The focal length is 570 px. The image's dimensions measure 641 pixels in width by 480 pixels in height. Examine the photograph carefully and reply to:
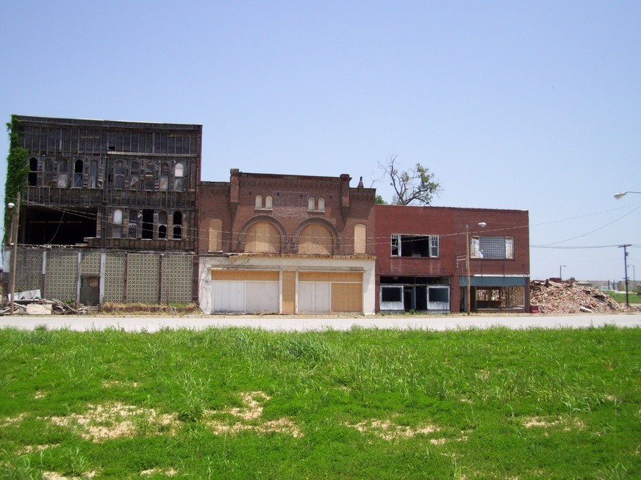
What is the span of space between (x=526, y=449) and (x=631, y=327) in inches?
785

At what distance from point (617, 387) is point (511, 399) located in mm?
2799

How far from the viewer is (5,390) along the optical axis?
1187 centimetres

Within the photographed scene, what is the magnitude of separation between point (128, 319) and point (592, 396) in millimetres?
26972

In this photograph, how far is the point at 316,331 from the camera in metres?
22.4

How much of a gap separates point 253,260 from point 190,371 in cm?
2972

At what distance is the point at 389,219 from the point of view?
4597 cm

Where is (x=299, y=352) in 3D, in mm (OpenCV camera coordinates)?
(-580, 3109, 15709)

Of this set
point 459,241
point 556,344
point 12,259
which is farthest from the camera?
point 459,241

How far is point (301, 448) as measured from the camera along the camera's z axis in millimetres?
9268

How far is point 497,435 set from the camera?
9.96 metres

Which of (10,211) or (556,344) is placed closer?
(556,344)

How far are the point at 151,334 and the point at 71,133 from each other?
28436 millimetres

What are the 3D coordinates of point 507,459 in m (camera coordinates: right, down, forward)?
(2.93, 3.44, 9.03)

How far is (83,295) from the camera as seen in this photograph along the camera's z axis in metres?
41.3

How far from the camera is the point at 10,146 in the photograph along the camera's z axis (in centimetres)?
4155

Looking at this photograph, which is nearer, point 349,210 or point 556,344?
point 556,344

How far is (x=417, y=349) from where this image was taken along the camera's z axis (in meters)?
17.0

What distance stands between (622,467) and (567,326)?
58.7ft

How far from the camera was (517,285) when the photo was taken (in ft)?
159

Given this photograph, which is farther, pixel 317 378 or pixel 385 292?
pixel 385 292

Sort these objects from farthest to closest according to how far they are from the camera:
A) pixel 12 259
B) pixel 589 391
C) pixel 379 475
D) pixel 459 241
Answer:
pixel 459 241 > pixel 12 259 > pixel 589 391 > pixel 379 475

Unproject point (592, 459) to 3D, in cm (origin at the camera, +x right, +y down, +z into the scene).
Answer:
(421, 340, 895)
